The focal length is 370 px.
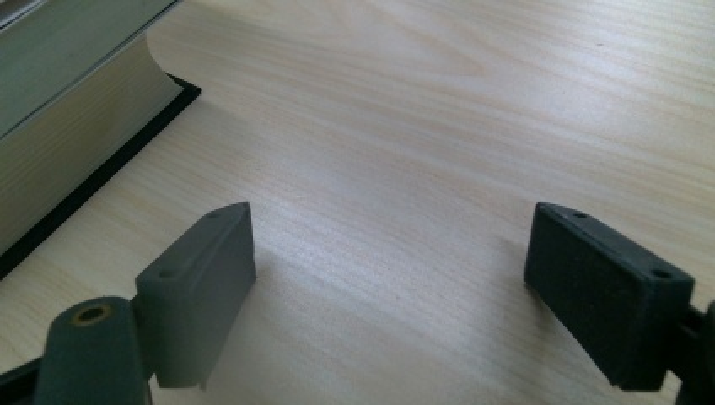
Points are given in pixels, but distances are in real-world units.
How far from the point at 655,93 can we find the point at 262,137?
14.5cm

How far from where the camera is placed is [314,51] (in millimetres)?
148

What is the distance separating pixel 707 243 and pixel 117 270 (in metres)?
0.17

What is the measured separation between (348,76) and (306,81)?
1.6 centimetres

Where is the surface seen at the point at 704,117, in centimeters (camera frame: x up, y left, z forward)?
(3.0, -12.3, 13.0)

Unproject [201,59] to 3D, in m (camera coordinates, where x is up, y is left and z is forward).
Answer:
(0.057, 0.062, 0.146)

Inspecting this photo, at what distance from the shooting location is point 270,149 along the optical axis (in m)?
0.12

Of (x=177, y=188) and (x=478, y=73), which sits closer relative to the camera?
(x=177, y=188)

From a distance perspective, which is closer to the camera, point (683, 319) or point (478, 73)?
point (683, 319)

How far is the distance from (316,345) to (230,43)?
125 millimetres

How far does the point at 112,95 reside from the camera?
11.2 cm

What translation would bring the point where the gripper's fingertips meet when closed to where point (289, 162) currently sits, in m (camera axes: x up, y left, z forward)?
(0.020, 0.031, 0.009)

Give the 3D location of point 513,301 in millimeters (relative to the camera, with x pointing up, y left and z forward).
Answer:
(-27, -42, 99)

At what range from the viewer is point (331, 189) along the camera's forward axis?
117 millimetres

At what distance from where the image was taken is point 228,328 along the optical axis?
0.07 metres

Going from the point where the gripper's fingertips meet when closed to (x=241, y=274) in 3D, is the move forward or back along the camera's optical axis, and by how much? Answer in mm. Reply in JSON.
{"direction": "back", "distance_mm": 30}

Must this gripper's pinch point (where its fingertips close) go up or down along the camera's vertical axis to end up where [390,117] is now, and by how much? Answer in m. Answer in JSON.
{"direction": "up", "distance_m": 0.037}

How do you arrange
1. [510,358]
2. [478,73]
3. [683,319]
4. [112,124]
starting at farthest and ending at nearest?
[478,73] > [112,124] > [510,358] > [683,319]

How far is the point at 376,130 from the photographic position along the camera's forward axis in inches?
5.04

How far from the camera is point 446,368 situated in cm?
9.1

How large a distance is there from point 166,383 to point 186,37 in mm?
141

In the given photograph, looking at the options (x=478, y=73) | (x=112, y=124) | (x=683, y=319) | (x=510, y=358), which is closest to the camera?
(x=683, y=319)

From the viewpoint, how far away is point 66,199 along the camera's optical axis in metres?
0.11

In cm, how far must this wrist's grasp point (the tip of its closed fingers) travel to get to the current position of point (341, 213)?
1.4

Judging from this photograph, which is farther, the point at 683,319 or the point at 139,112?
the point at 139,112

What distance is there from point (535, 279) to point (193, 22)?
6.50 inches

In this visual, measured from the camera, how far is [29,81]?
0.08 m
